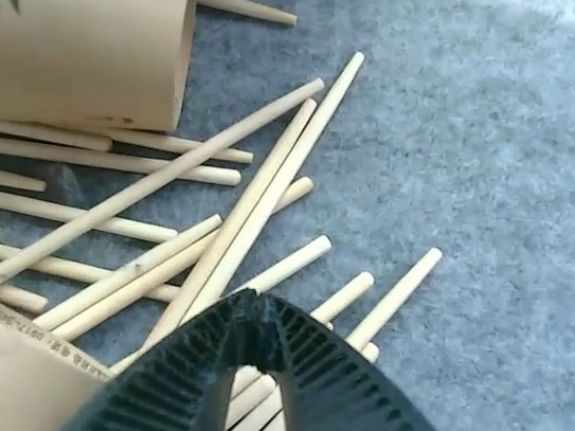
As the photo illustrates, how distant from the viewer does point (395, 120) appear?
7.12 inches

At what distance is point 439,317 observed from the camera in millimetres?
161

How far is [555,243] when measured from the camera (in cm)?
17.0

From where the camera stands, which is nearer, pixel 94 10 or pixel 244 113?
pixel 94 10

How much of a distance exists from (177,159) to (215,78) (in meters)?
0.039

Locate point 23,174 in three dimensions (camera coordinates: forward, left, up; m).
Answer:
(0.167, 0.092, 0.014)

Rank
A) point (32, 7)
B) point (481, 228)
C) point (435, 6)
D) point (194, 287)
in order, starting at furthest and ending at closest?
1. point (435, 6)
2. point (481, 228)
3. point (194, 287)
4. point (32, 7)

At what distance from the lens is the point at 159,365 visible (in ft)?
0.309

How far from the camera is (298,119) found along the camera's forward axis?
6.78 inches

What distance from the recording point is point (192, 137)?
6.87 inches

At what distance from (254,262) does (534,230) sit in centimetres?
10.0

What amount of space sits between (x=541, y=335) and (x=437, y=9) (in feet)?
0.435

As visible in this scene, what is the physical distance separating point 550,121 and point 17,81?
18.2 cm

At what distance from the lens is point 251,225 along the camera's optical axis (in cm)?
15.6

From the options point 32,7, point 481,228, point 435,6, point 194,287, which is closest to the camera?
point 32,7

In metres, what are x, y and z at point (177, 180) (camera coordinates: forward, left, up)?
(0.170, 0.039, 0.012)

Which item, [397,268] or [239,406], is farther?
[397,268]

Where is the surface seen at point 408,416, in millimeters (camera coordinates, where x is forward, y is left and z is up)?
(83, -21, -35)

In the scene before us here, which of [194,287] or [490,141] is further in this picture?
[490,141]

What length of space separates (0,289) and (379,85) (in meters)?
0.150

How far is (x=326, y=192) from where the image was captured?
6.74 inches

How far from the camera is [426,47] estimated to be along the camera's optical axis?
191 mm
